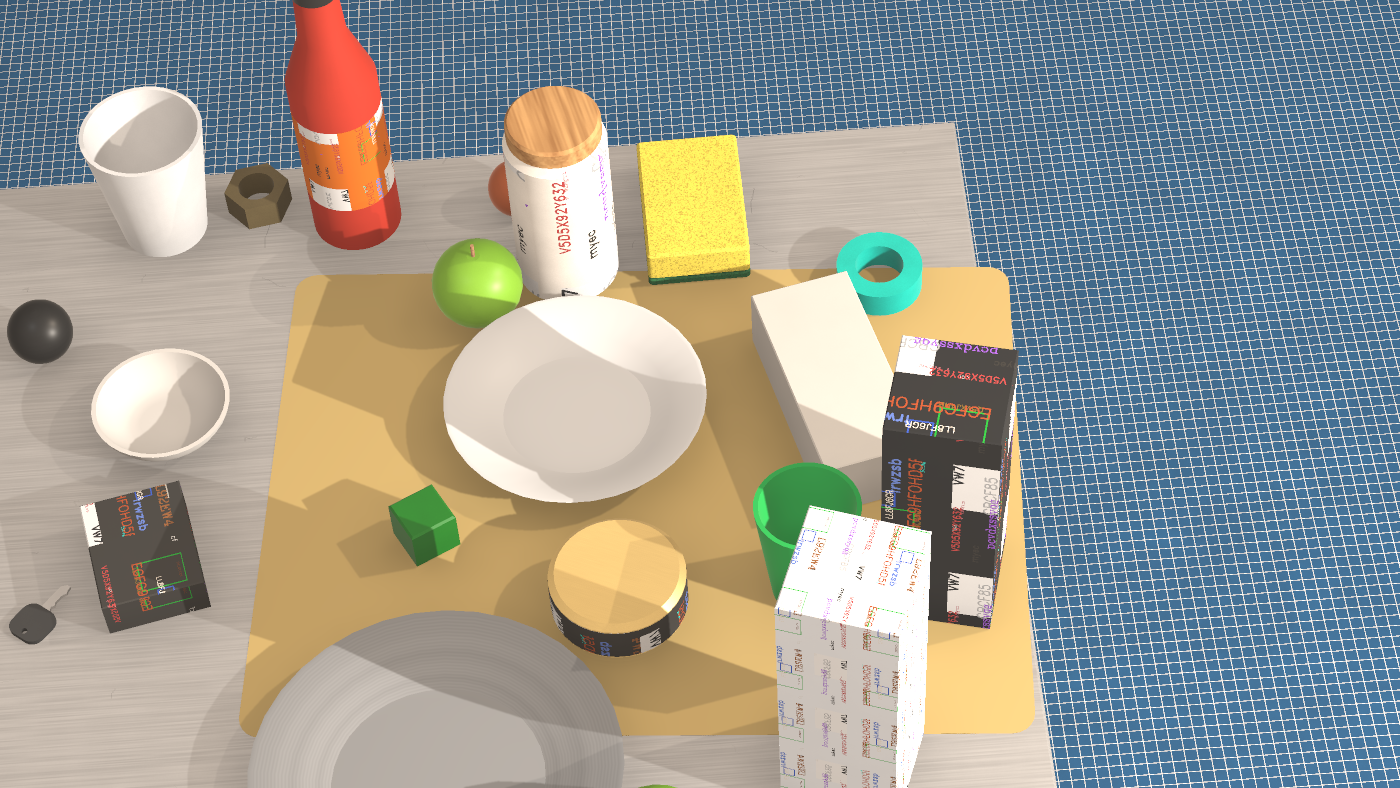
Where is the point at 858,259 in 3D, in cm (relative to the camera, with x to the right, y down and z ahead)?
(10.6, -9.0, 199.8)

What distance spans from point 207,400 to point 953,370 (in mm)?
524

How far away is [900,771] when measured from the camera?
5.617 ft

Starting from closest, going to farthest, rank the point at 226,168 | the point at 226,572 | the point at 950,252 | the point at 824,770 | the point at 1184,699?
the point at 824,770, the point at 226,572, the point at 950,252, the point at 1184,699, the point at 226,168

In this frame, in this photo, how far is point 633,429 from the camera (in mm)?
1931

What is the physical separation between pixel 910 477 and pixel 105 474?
544 millimetres

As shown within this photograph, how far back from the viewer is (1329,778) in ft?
8.978

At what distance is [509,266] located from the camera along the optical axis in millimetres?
1965

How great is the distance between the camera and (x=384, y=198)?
2018mm

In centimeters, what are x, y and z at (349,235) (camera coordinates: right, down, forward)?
(-23.7, -10.7, 202.9)

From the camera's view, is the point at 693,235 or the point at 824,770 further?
the point at 693,235

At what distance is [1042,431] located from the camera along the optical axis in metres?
2.995

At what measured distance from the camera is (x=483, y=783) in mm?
1772

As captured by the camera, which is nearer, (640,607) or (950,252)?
(640,607)

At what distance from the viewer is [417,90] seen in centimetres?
332.2

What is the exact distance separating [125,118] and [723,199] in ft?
1.336

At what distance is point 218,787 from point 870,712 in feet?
1.333
